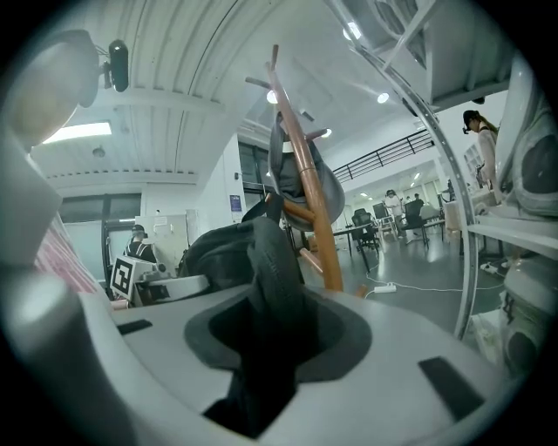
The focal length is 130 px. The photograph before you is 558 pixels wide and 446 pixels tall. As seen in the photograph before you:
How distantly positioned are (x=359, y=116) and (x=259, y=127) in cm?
403.9

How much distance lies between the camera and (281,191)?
299 millimetres

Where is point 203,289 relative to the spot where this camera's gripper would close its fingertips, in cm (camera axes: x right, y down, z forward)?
(-10.3, 4.9, 5.9)

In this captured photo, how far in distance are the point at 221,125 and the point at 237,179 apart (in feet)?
6.812

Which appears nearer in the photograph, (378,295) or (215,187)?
(378,295)

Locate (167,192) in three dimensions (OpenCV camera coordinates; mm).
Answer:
(-2327, -585, 2266)

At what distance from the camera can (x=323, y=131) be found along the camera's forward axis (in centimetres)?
29.3

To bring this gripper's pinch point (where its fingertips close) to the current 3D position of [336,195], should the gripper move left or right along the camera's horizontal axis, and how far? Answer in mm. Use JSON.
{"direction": "right", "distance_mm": 119}

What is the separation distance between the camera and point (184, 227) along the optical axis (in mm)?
2077

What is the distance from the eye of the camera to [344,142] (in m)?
5.221

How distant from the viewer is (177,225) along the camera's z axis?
2.002 metres

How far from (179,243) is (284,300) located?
2.561 metres

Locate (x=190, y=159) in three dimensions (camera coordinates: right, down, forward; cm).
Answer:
(-171.7, -119.4, 216.3)

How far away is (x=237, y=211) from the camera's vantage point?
3.290 metres

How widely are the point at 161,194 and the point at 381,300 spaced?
3855 millimetres

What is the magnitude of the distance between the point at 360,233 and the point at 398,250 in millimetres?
1108

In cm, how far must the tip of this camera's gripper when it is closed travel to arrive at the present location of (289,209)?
13.0

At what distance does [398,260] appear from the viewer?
171.9 cm

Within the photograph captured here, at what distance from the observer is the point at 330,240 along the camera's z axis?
8.56 inches

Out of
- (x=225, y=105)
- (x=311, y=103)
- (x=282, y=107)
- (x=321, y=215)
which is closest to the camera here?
(x=321, y=215)

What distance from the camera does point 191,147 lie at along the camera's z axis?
6.138 feet

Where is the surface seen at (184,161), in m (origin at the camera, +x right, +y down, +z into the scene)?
(-1.858, -1.173, 2.154)

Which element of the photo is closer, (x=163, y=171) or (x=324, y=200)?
(x=324, y=200)

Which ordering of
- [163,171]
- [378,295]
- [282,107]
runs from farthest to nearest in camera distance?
[163,171], [378,295], [282,107]

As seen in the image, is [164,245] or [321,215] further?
[164,245]

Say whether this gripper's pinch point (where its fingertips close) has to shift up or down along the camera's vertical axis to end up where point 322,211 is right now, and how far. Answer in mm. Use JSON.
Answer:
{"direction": "up", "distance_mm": 69}

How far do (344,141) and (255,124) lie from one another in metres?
4.139
